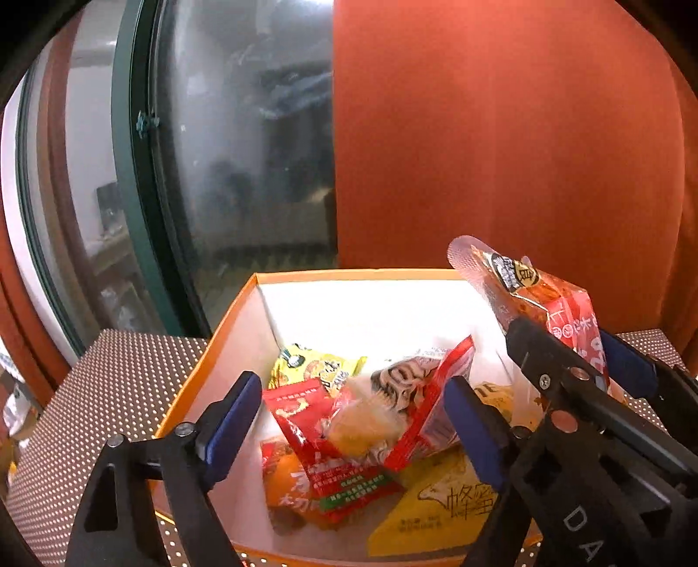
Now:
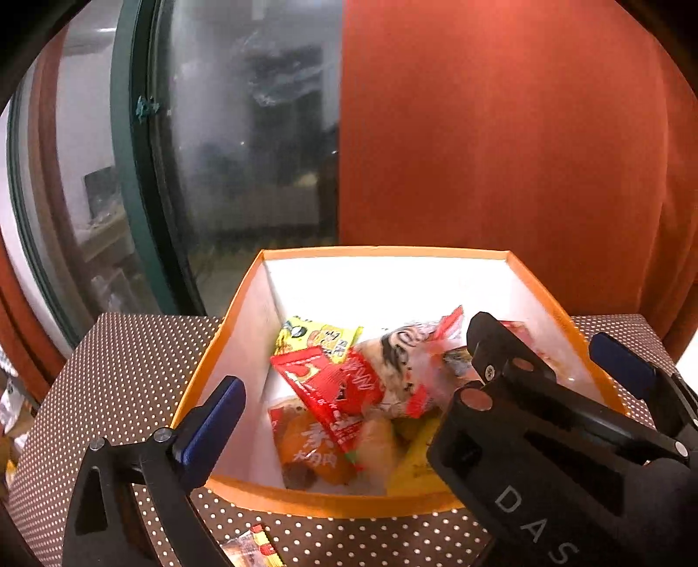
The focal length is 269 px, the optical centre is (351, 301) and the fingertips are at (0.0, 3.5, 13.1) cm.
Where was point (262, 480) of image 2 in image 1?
[249, 520]
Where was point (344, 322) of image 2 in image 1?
[346, 352]
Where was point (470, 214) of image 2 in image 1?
[476, 232]
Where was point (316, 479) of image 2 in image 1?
[305, 523]
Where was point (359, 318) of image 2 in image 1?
[362, 348]
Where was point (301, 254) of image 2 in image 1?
[297, 278]
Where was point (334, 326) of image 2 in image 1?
[335, 356]
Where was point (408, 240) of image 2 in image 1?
[410, 261]
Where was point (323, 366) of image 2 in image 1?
[316, 401]
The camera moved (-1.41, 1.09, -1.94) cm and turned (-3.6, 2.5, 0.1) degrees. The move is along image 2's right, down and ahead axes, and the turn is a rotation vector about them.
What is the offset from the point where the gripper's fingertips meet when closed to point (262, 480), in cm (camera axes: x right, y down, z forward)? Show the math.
Same point in image 1: (249, 520)
Lens distortion: too large to triangulate
Estimated depth ≈ 19.4 cm
Right of the camera ≈ -8.0 cm
Down from the camera ≈ 16.2 cm
Offset = (right, down, depth) - fingertips = (-8.0, 16.2, 19.4) - (0.0, 3.5, 13.1) = (-8.0, 12.7, 6.3) cm
Would the fingertips close on that exact spot? no
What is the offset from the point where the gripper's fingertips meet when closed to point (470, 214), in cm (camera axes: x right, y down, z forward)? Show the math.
Same point in image 1: (476, 232)
Lens distortion: too large to triangulate
Estimated depth ≈ 27.8 cm
Right of the camera ≈ 13.7 cm
Down from the camera ≈ -10.1 cm
Offset = (right, down, depth) - fingertips = (13.7, -10.1, 27.8) - (0.0, 3.5, 13.1) = (13.7, -13.6, 14.7) cm
Would the fingertips close on that exact spot? no
